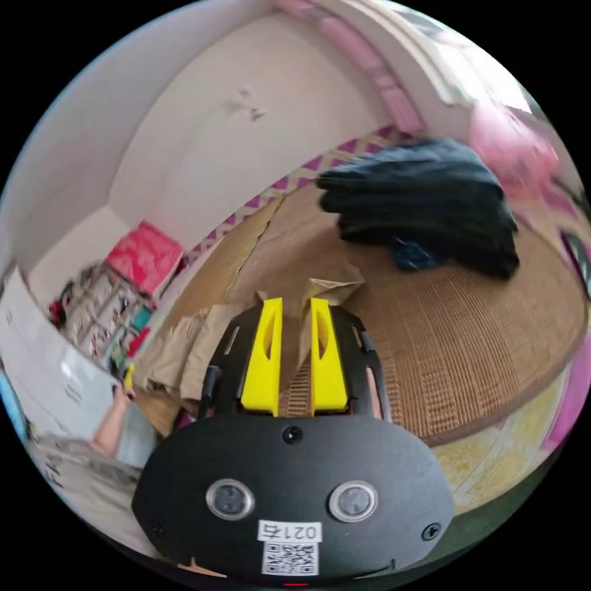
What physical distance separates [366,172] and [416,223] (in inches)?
7.16

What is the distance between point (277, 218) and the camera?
135.5 cm

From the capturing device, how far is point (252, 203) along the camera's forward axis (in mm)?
2228

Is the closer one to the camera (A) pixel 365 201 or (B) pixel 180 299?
(A) pixel 365 201

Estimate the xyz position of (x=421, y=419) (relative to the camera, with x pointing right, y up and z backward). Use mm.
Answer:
(189, -181, -187)

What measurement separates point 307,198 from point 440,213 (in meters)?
1.263

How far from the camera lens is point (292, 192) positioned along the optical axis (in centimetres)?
189.7

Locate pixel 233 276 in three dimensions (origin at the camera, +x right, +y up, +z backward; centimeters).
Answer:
(-37.9, 14.2, -97.6)

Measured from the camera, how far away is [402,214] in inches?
13.16

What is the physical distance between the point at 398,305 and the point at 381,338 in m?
0.085

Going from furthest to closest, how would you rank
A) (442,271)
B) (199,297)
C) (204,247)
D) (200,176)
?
(204,247) → (200,176) → (199,297) → (442,271)

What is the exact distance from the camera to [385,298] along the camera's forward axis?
36.5 centimetres

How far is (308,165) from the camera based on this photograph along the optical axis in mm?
1752

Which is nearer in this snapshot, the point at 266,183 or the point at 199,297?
the point at 199,297

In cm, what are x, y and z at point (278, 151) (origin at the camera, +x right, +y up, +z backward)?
(-24.1, 185.6, -168.4)

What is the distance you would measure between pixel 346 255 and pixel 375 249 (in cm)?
9.7

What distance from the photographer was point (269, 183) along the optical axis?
2.014 meters

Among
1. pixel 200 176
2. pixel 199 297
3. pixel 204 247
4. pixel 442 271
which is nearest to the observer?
pixel 442 271

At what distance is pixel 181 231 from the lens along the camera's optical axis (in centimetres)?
267.4

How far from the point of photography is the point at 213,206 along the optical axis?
2320 mm

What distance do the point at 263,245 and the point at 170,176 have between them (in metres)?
2.633

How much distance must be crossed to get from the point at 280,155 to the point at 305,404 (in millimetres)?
2476

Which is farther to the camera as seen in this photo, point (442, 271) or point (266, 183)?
point (266, 183)
